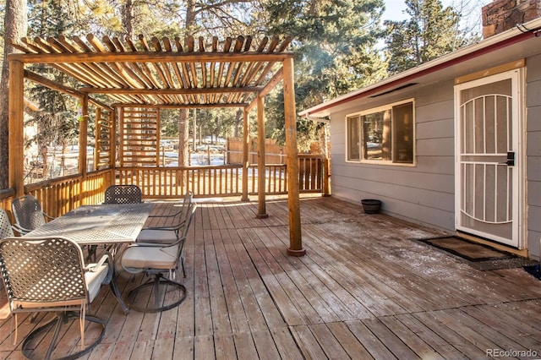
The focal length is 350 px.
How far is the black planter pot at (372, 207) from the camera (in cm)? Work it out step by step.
Opposite edges: (361, 205), (382, 205)
True size ~ 37.4 cm
Size in the image = 382 - 361 = 21 px
Distance = focal length * true size / size in the image = 350 * 37.4 / 21 = 623.3 cm
